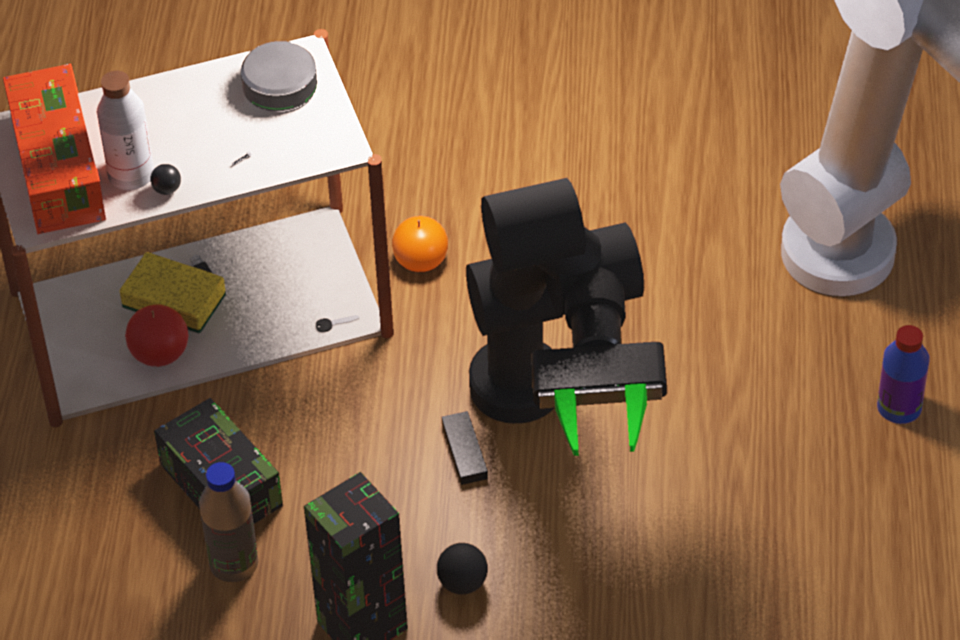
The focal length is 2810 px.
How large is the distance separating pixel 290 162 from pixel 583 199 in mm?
493

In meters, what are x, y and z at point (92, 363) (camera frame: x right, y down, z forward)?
(-0.454, 0.051, 3.299)

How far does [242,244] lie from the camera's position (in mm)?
3415

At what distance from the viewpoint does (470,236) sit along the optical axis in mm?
3426

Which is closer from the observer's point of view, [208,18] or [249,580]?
[249,580]

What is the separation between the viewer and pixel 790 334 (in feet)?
10.872

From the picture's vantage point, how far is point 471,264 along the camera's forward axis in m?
3.119

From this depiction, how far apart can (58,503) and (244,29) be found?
0.784 m

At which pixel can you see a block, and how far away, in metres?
(464,448), 3.195 metres

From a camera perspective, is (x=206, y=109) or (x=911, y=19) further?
(x=206, y=109)

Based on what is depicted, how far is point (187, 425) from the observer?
316.4 cm

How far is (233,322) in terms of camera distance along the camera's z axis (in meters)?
3.335

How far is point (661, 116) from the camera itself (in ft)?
11.648

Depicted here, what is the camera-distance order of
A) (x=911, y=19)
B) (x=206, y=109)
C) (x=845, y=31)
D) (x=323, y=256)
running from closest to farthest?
(x=911, y=19)
(x=206, y=109)
(x=323, y=256)
(x=845, y=31)

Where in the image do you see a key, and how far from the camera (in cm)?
(329, 323), 332.6 cm

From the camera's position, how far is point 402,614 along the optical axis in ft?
9.932

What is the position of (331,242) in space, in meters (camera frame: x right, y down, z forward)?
(-0.180, -0.094, 3.414)

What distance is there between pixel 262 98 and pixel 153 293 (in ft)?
1.054

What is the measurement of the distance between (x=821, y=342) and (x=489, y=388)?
15.81 inches
